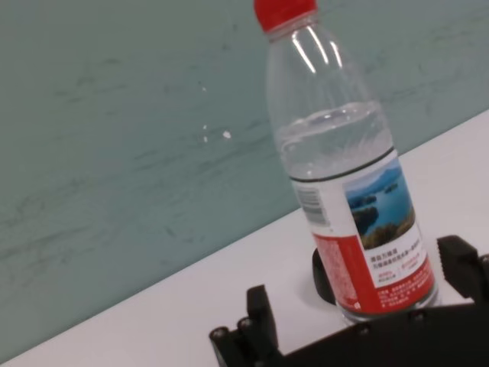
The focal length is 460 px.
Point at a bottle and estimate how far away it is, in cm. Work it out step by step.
Location: (331, 134)
Edges: (286, 171), (391, 137)
Size in the image = √((391 − 286)² + (171 − 137)²) = 110 px
Physical size ≈ 6.0 cm
Depth = focal length × physical size / size in the image = 460 × 6.0 / 110 = 25.1 cm
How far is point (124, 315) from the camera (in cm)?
47.8
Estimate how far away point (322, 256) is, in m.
0.285
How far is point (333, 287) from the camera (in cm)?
28.9
